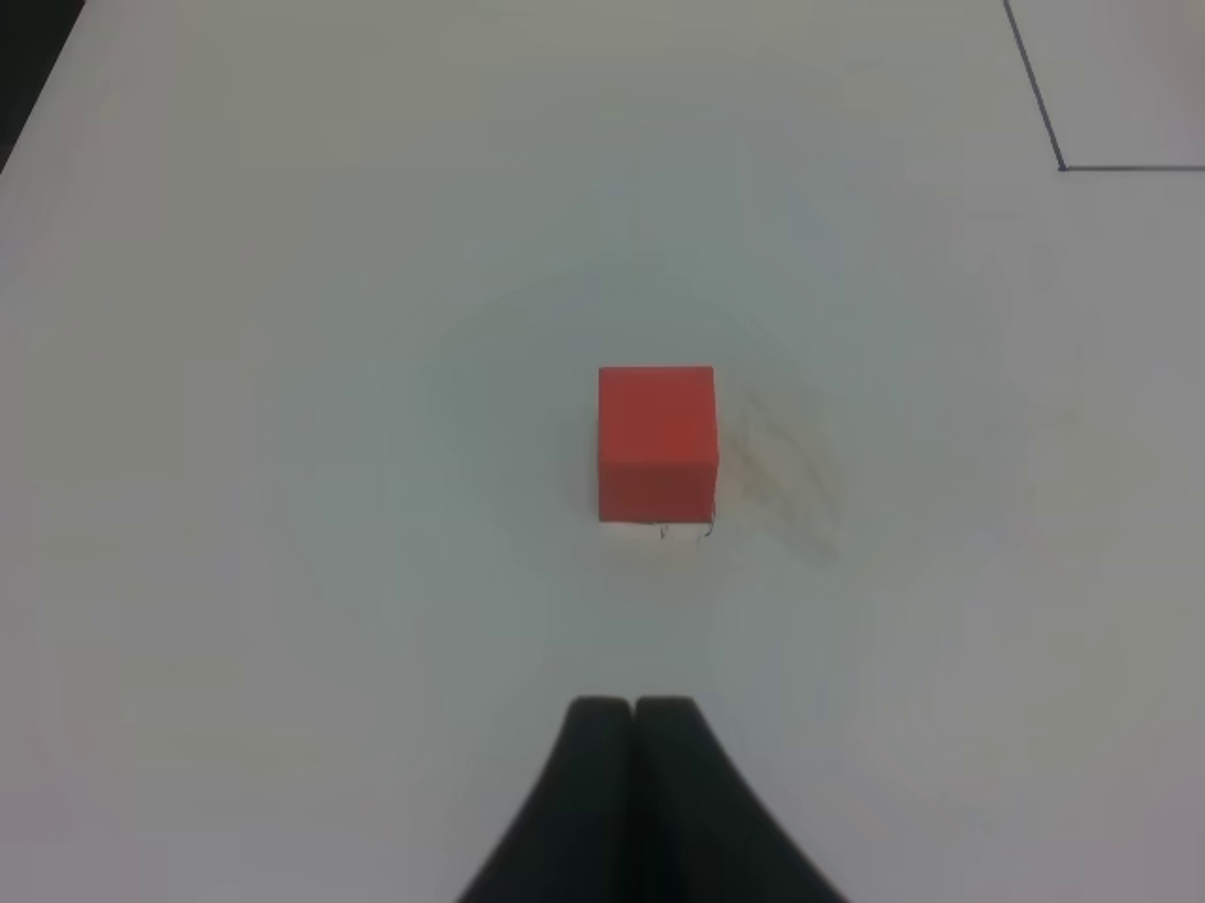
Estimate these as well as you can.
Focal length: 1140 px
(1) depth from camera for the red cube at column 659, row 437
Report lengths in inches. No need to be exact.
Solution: About 15 in
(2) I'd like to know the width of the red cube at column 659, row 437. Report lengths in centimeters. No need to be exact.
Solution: About 4 cm
